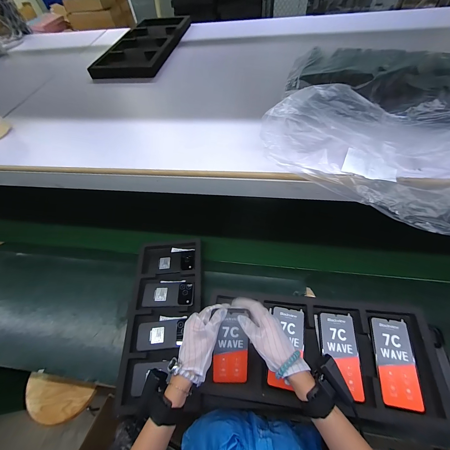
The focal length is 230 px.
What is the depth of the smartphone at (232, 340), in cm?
46.6
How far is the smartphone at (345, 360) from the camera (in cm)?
48.6
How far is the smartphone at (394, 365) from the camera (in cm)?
46.9
